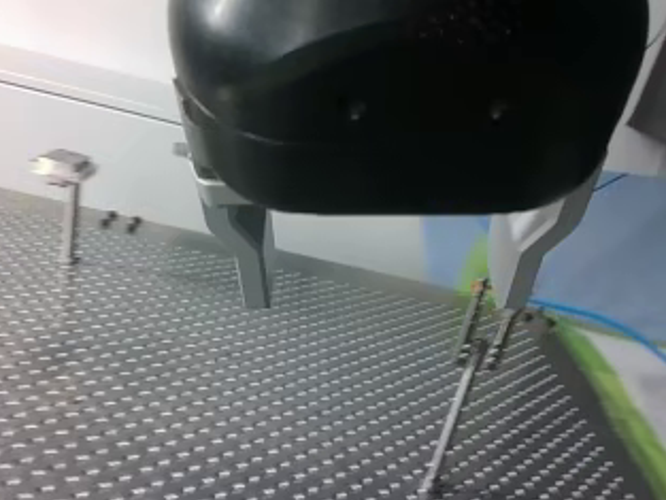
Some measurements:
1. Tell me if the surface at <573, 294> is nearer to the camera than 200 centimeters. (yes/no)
Yes.
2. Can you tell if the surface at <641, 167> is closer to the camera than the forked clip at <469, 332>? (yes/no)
No.
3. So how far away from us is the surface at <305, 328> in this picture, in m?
0.644 meters.
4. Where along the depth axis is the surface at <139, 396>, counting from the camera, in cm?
48.1 centimeters.
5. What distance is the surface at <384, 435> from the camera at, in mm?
513 millimeters.
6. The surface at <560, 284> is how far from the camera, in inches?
39.7 inches.
